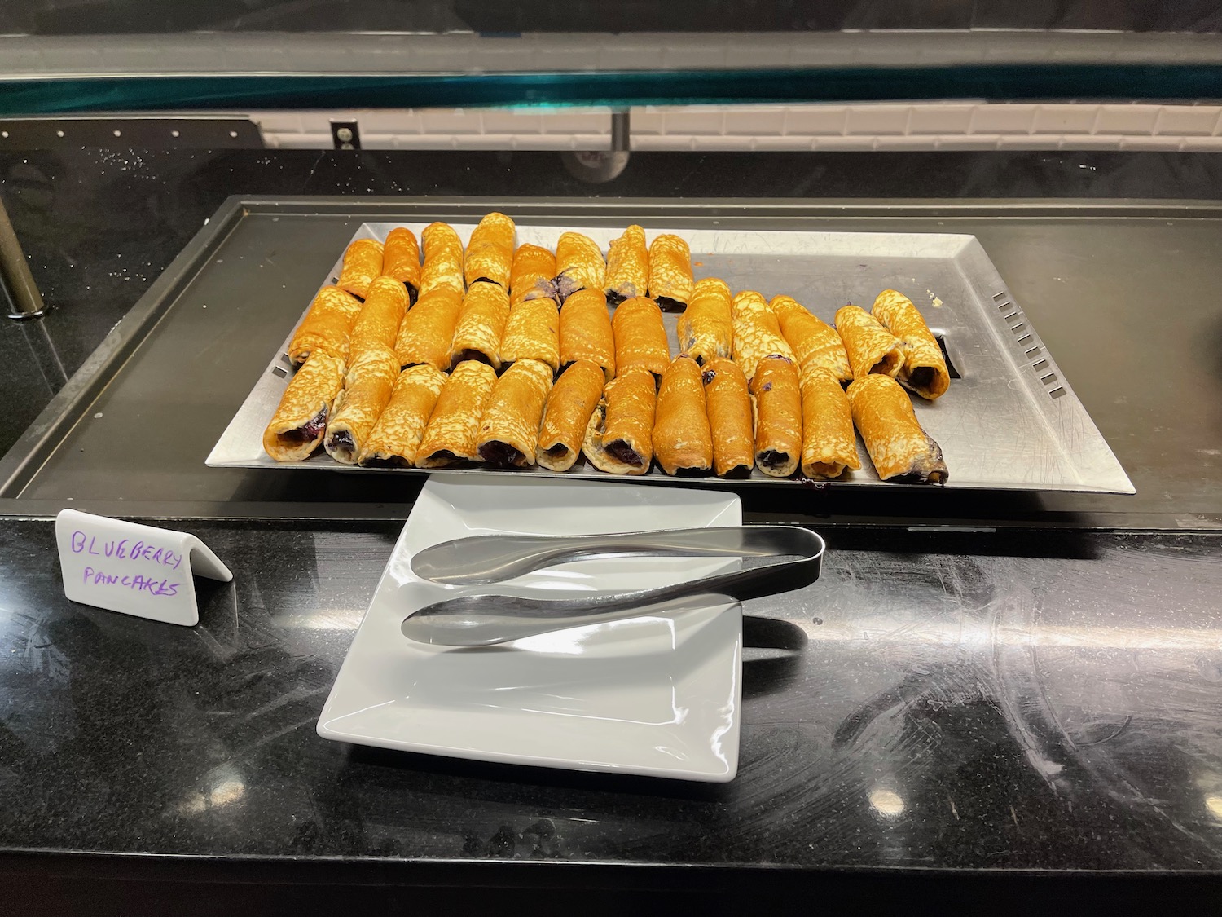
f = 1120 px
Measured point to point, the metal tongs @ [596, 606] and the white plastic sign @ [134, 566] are 266 mm apart.
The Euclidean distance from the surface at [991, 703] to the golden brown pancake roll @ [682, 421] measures 251 mm.
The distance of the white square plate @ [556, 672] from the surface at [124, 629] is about 255 mm.
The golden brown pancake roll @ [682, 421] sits 716 mm from the camera.
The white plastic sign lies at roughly 629 mm from the camera.
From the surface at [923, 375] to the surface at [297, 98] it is 458 mm.
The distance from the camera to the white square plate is 577 mm.
